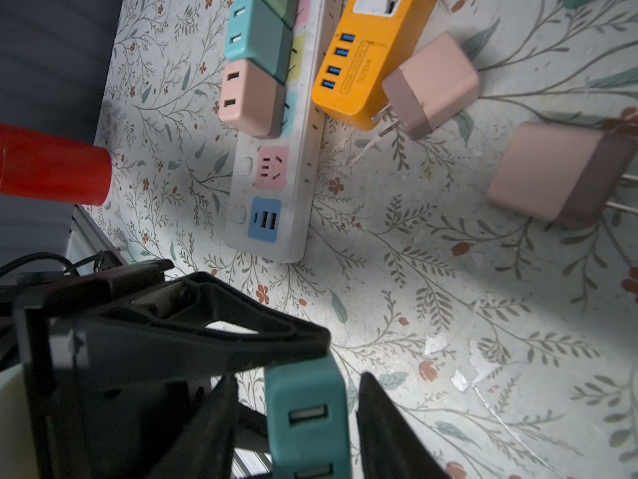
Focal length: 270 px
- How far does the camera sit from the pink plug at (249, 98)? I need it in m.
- about 0.189 m
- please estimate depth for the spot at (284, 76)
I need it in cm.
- about 21.9 cm
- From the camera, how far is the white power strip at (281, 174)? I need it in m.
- about 0.222 m
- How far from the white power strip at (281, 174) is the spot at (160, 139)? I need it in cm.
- about 26.9 cm
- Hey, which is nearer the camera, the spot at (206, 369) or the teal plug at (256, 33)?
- the spot at (206, 369)
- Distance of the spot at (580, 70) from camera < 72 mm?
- no
